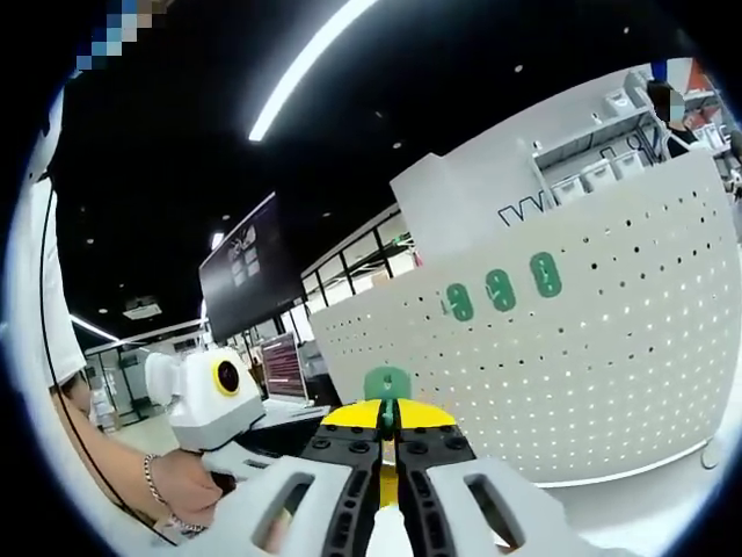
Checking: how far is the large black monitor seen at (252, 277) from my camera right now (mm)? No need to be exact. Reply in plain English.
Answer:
That's 710 mm.
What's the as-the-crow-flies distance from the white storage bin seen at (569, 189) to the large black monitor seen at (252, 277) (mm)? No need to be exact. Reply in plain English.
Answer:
Approximately 2197 mm.
